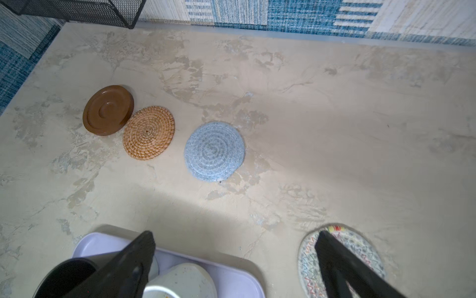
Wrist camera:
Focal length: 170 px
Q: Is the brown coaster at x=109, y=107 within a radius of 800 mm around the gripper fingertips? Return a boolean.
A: true
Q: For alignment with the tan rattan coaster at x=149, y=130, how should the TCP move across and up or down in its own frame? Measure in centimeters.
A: left by 16.5 cm / down by 3.5 cm
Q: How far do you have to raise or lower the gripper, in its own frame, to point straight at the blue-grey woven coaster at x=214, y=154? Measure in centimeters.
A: down by 5.6 cm
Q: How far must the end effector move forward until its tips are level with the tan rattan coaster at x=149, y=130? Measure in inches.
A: 9.8 in
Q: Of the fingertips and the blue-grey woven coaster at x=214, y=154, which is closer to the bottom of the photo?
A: the fingertips
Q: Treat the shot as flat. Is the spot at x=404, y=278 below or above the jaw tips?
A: below
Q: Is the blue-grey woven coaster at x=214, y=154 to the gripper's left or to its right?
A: left
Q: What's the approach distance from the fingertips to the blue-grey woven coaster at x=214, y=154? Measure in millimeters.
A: 196 mm
